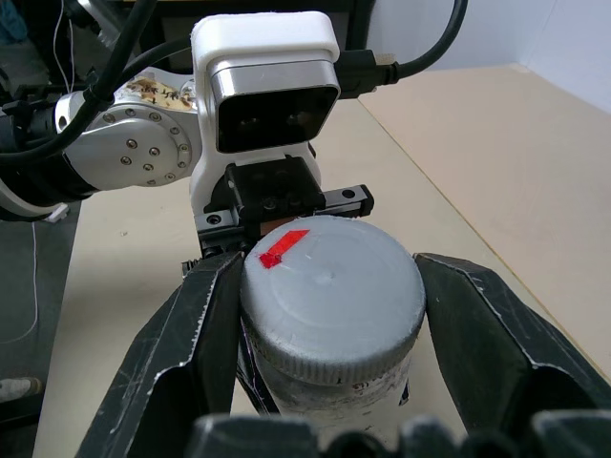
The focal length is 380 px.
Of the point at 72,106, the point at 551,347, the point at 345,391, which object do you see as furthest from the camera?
the point at 72,106

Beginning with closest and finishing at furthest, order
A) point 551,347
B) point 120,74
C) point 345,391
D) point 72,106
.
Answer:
point 551,347, point 345,391, point 120,74, point 72,106

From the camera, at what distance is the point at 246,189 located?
0.15 m

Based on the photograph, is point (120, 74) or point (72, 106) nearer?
point (120, 74)

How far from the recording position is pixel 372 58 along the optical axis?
14.4 centimetres

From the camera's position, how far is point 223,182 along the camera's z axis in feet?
0.56

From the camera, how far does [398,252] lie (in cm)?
10.2

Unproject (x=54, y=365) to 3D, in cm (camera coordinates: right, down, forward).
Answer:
(-17.5, 9.8, 26.6)

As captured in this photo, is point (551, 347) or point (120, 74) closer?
point (551, 347)

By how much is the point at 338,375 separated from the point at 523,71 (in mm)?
920

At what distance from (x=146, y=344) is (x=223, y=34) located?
9.6cm

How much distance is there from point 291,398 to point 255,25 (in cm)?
11.0

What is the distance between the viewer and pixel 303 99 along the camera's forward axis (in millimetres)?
126

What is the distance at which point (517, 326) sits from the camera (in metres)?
0.06

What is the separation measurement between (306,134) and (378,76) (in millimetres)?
36

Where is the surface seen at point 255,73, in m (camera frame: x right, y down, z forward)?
(-0.014, -0.048, 0.116)

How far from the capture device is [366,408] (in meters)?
0.10

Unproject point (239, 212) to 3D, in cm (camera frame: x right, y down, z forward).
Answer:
(-2.3, -0.6, 14.4)

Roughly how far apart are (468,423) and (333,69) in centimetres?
10.7

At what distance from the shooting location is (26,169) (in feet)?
0.70

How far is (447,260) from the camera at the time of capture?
0.09m

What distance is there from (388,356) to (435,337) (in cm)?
1.5

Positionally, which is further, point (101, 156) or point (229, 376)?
point (101, 156)
